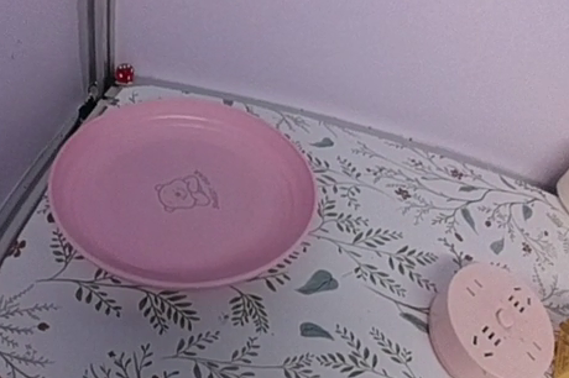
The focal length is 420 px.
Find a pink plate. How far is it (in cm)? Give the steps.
Location: (177, 193)
Opposite edges: (50, 193), (316, 193)
Size in the image = 316 - 50 = 266 px
Physical size ≈ 19.5 cm
Distance from the camera = focal length × physical size / size in the image = 420 × 19.5 / 266 = 30.8 cm
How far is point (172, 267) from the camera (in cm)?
27.7
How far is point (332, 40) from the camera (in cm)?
40.2
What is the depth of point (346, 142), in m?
0.414
